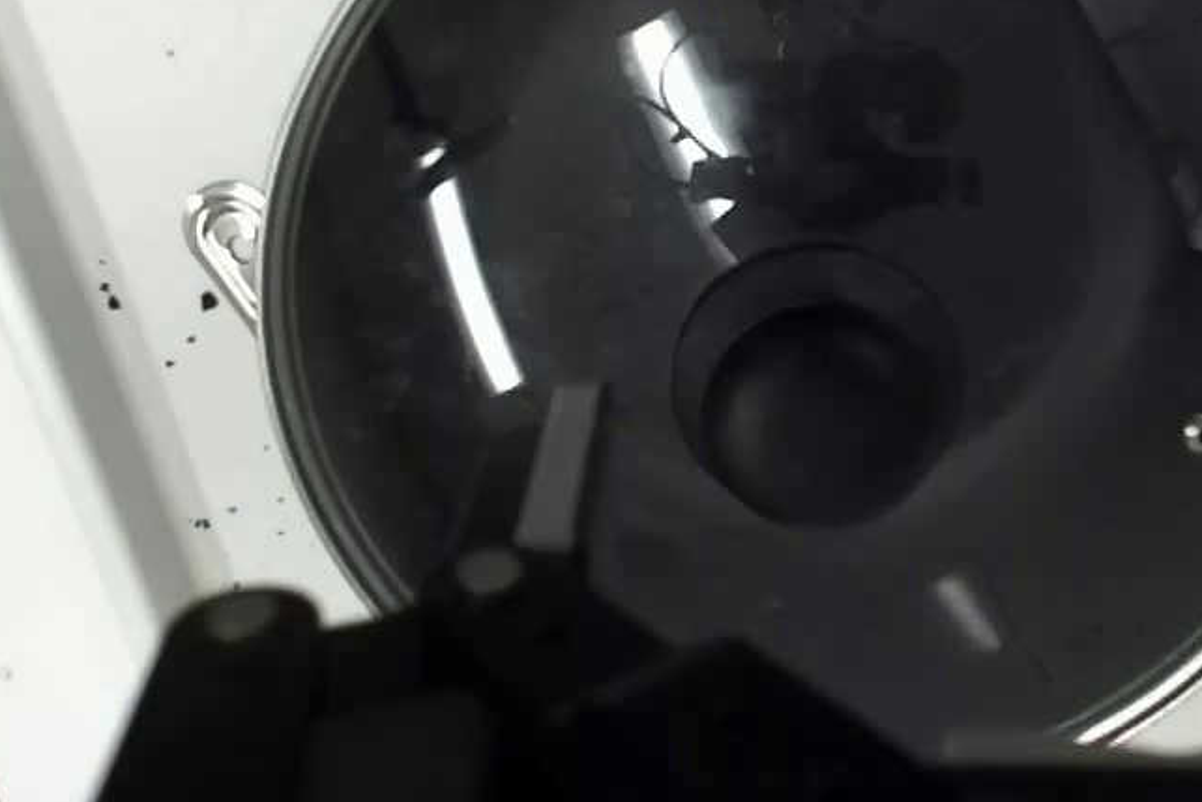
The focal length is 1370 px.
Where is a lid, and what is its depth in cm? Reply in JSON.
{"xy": [1023, 321], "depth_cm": 39.6}
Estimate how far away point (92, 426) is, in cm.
43.8
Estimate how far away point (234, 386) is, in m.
0.443
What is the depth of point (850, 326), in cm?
25.6
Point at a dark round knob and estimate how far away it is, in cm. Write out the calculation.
Location: (824, 405)
Endpoints: (750, 504), (894, 327)
Size in the image = sqrt((894 - 750)^2 + (504 - 327)^2) = 228 px
Physical size ≈ 4.3 cm
Depth = focal length * physical size / size in the image = 1370 * 4.3 / 228 = 25.8 cm
